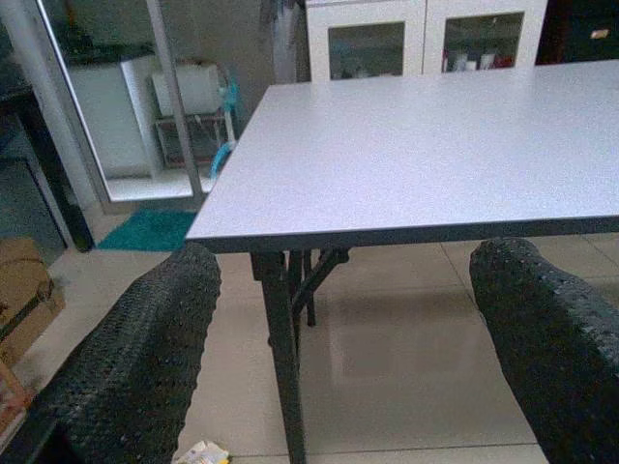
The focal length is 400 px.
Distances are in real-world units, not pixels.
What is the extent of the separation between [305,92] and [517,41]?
82.8 centimetres

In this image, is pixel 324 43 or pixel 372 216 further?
pixel 324 43

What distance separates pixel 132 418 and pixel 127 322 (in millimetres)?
15

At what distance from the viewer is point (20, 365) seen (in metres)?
1.127

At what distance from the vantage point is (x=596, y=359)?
0.060 m

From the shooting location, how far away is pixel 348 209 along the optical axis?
0.424 metres

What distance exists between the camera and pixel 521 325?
8.0cm

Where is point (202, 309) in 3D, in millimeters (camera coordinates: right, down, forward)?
(-25, 18, 91)

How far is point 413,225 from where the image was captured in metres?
0.383

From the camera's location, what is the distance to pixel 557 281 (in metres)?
0.073

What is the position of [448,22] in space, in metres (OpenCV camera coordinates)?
(0.426, -0.657, 1.241)

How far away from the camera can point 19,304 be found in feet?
3.685

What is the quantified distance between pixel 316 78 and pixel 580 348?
1315 mm

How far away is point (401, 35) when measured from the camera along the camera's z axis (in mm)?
1245

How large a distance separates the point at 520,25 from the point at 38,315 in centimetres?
174.6

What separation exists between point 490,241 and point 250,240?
32.3cm

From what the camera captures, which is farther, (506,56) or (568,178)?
(506,56)

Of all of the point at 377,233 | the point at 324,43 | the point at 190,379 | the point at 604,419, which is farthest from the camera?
the point at 324,43

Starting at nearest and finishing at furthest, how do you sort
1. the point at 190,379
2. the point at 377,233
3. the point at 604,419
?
the point at 604,419 → the point at 190,379 → the point at 377,233

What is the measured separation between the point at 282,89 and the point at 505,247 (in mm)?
903

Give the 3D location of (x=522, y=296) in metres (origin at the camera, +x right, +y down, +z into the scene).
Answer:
(0.043, 0.013, 0.080)

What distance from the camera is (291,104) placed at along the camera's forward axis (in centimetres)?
84.3

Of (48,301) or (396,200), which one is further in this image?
(48,301)
